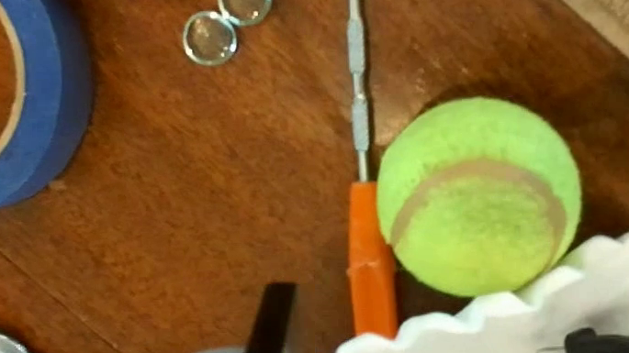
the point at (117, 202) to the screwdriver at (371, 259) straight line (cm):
10.6
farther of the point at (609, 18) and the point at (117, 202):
point at (117, 202)
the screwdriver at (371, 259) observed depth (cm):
24.2
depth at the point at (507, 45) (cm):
23.4
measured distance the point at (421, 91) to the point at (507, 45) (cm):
3.3
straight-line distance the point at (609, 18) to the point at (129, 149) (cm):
18.1
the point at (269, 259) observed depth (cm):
26.5
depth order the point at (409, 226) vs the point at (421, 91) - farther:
point at (421, 91)
